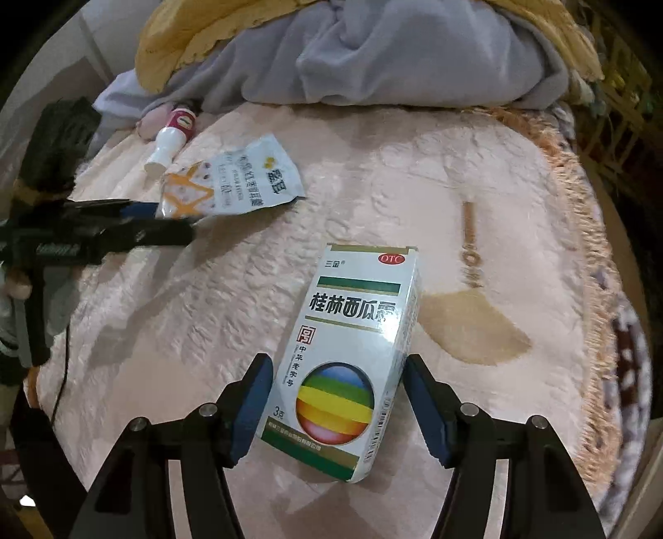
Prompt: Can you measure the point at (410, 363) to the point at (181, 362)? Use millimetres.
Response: 153 millimetres

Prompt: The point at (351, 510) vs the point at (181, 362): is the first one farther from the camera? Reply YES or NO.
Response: NO

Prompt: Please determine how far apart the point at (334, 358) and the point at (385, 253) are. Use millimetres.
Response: 51 millimetres

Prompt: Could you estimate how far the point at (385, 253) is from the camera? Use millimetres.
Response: 112 millimetres

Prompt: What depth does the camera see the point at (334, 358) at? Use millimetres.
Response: 100 millimetres

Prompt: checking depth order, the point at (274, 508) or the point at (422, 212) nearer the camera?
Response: The point at (274, 508)

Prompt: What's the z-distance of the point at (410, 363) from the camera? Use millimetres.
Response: 100 millimetres

